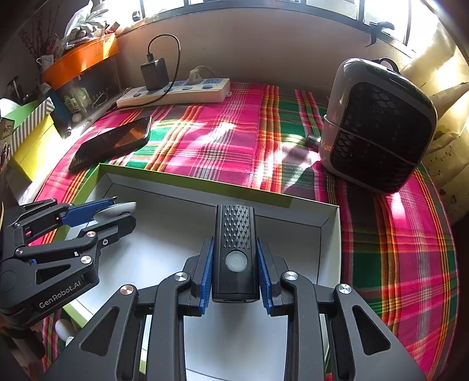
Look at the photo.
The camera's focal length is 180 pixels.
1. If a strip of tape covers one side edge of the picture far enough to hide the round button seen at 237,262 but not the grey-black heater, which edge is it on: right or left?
Left
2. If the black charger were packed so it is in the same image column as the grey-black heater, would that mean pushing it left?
No
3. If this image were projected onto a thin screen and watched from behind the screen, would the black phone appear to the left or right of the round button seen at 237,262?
Right
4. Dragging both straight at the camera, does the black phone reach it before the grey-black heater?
No
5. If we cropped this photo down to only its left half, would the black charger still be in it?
Yes
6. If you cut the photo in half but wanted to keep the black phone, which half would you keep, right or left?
Left
